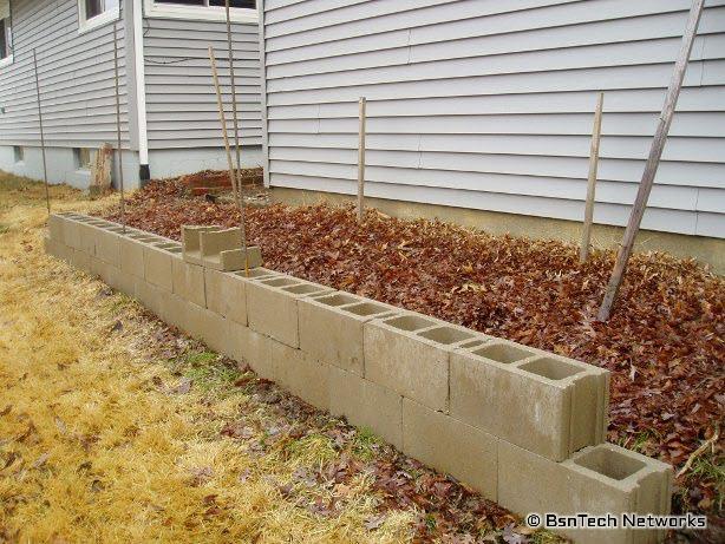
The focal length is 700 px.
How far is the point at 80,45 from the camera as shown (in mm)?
13891

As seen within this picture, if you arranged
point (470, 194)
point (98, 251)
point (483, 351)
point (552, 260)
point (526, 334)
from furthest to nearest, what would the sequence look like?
point (98, 251) > point (470, 194) > point (552, 260) > point (526, 334) > point (483, 351)

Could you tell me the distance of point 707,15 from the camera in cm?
452

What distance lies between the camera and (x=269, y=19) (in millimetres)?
8836

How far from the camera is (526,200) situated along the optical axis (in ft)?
19.1

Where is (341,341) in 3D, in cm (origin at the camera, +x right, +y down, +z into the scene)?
(-12, 39, 392)

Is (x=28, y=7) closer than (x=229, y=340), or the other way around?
(x=229, y=340)

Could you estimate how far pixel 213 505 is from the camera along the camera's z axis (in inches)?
127

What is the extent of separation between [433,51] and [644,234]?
2.70 meters

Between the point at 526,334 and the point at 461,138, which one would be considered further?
the point at 461,138

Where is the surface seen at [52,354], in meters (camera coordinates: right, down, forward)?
(-2.40, 0.64, 5.42)

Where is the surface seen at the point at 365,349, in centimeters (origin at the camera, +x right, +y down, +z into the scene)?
(2, 42, 374)

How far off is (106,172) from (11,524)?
10.6m

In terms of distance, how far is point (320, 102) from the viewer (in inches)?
321

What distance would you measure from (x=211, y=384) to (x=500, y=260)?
223 centimetres

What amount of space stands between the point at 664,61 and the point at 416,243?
2.25 meters

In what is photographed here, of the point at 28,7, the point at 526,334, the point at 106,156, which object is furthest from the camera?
the point at 28,7

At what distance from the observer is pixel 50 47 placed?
15766 millimetres

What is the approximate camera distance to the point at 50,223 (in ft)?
29.7

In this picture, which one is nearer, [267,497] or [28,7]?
[267,497]

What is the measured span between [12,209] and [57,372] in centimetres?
926

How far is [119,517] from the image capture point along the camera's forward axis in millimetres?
3184

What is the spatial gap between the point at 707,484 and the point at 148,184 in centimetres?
1053
